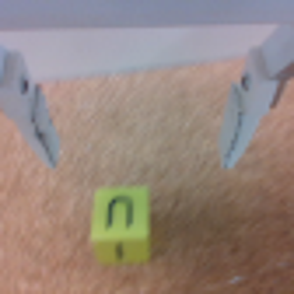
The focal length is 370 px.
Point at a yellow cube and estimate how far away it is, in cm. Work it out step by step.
Position in the image: (120, 218)
Opposite edges: (92, 224), (148, 224)
Size in pixels = 148 - 92 = 56 px
Physical size ≈ 3.3 cm
Depth = focal length × physical size / size in pixels = 370 × 3.3 / 56 = 21.8 cm
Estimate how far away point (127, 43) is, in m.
0.348
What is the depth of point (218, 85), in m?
0.339
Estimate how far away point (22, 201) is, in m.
0.273
